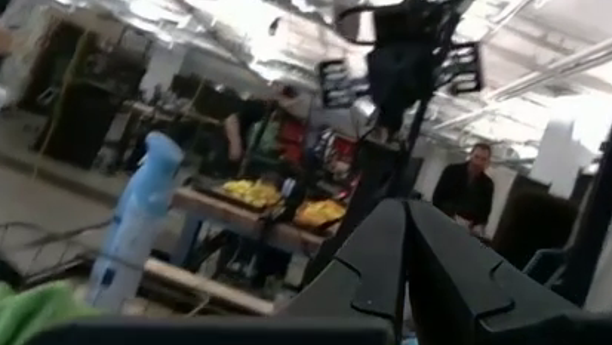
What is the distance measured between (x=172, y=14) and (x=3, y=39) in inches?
66.01

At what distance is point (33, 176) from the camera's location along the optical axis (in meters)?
4.67

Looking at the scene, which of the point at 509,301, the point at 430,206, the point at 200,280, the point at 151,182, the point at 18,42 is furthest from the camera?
the point at 18,42

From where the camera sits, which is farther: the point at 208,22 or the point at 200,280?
the point at 208,22

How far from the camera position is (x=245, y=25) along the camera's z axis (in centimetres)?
565.9

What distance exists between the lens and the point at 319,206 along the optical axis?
2.23 meters

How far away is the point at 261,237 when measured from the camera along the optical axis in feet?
5.99

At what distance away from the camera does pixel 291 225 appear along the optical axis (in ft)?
6.27

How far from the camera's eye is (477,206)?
4.03m

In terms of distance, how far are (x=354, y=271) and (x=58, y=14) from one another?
6.17 m

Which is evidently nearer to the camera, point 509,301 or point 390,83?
point 509,301

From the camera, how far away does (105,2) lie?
17.877ft

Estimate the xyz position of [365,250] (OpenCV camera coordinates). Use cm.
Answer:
(1.0, 1.3, 7.7)

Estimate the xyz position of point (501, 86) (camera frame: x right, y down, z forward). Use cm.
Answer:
(218.5, -95.6, 509.6)

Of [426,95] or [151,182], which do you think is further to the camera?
[151,182]

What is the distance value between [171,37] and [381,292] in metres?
5.94

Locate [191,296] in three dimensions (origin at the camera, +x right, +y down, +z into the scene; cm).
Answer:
(-17.9, 19.8, 81.0)

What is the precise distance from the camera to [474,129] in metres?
5.29

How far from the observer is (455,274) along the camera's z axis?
2.71 inches

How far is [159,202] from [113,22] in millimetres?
5453

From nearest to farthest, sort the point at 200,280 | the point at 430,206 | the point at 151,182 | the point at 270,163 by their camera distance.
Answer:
the point at 430,206
the point at 151,182
the point at 200,280
the point at 270,163

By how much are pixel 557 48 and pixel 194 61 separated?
12.940ft

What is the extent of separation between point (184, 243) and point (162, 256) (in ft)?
1.13
